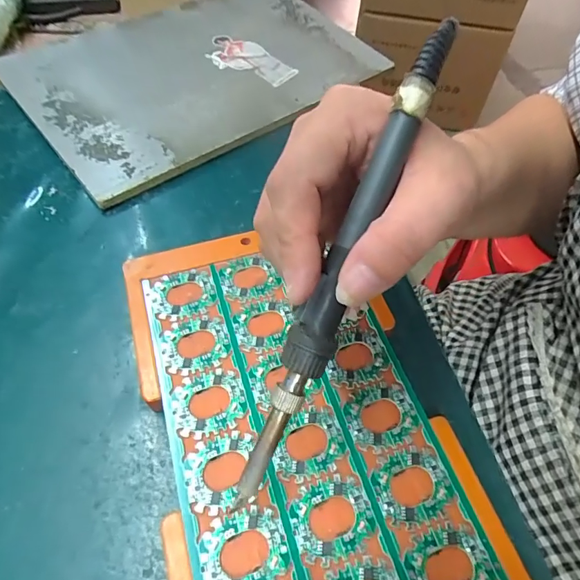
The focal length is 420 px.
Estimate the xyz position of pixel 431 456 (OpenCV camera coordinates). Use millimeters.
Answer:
(67, 79, 195)

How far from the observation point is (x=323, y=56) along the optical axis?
0.412m

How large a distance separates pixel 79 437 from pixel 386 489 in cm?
15.4

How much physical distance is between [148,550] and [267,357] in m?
0.102

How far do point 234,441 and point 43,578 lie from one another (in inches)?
3.76

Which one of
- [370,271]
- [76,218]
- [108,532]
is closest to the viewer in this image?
[370,271]

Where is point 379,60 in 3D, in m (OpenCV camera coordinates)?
(0.085, -0.216, 0.400)

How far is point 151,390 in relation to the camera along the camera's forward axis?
8.45 inches

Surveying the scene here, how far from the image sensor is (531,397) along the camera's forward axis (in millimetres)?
271

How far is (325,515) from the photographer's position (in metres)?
0.183

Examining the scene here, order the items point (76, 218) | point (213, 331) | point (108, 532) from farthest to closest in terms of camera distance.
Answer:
point (76, 218) → point (213, 331) → point (108, 532)

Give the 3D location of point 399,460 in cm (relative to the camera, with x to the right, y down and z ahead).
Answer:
(5.2, 8.0, 19.4)

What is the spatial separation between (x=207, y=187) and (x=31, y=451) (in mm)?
201

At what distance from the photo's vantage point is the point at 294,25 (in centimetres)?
44.7

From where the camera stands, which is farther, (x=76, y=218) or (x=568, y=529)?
(x=76, y=218)

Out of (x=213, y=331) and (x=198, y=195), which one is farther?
(x=198, y=195)

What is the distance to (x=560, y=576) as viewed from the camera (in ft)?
0.799

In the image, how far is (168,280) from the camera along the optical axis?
0.835ft

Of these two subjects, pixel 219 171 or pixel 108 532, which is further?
pixel 219 171

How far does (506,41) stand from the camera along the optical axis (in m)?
1.388

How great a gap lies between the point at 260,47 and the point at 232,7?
0.235ft

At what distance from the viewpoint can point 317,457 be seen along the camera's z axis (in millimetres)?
195

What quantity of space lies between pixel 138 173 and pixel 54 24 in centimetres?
23.9
